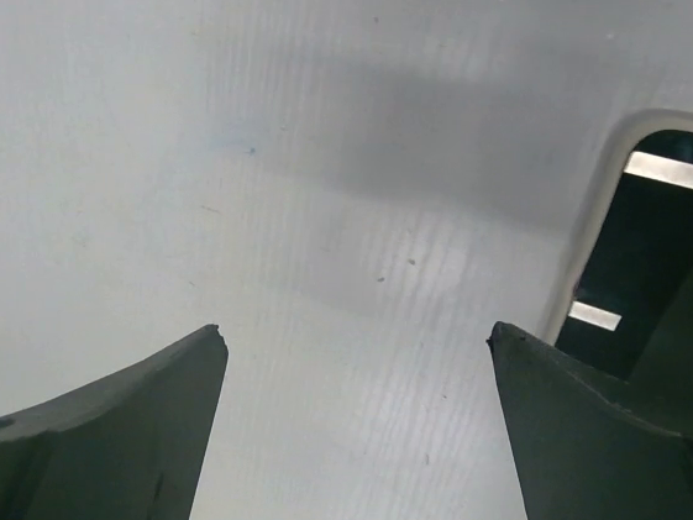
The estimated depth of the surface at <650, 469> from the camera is 6.5 cm.
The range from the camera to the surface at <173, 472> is 10.9 cm.
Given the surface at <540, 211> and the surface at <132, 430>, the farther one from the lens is the surface at <540, 211>.
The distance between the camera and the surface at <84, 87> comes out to 22.2 cm.
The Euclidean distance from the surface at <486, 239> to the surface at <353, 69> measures 8.2 cm.
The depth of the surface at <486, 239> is 18.9 cm.
